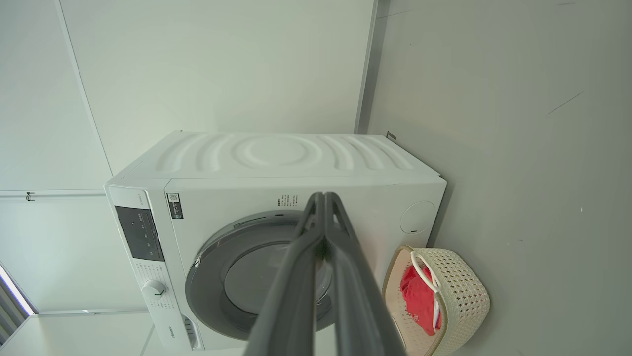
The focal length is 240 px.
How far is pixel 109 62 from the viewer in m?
0.658

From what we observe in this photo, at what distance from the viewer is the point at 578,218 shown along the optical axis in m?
0.250

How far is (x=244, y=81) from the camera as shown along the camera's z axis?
724 millimetres

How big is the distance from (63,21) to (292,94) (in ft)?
2.055

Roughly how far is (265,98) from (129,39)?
1.273ft

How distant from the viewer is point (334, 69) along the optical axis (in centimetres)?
74.8

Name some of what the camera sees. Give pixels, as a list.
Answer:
- machine (276,158)

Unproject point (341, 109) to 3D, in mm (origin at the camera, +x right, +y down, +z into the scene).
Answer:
(87, -288, 803)

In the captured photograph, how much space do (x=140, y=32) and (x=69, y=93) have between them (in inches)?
11.18

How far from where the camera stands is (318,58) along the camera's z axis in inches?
28.43

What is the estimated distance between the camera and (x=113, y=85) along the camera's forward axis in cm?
68.3

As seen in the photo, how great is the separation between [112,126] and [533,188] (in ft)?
3.367

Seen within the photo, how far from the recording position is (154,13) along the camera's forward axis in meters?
0.615

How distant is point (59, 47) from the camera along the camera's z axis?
2.057 ft

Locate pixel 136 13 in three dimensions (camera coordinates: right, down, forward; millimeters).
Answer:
(-466, -477, 609)
